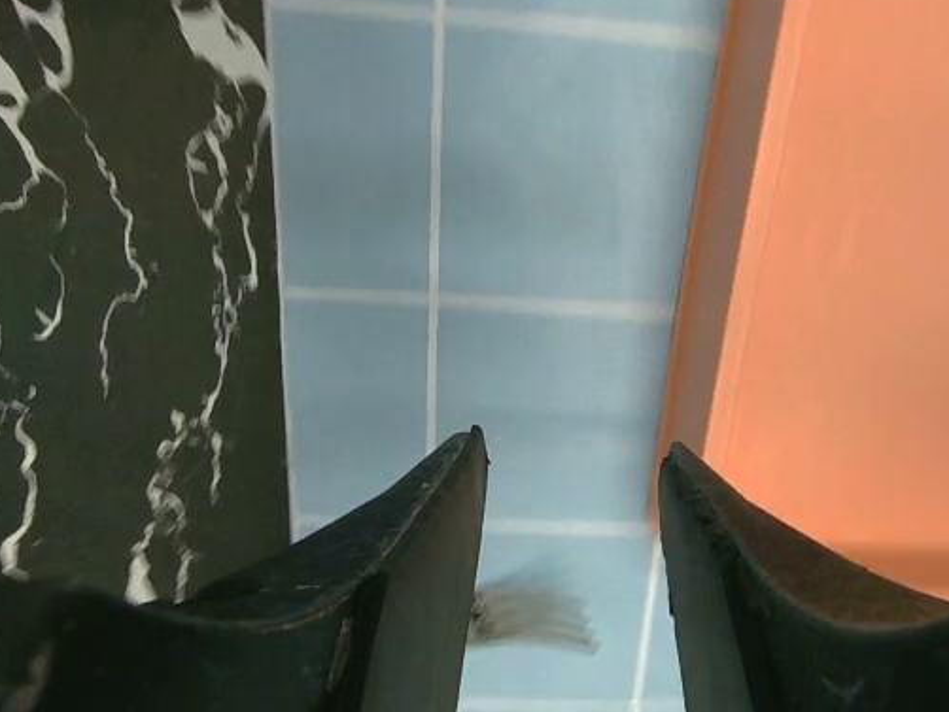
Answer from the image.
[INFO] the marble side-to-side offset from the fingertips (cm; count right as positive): -14.2
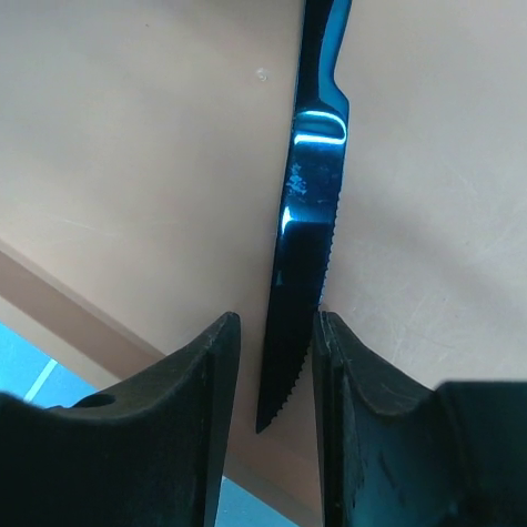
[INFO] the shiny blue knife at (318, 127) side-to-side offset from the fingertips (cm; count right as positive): 1.6
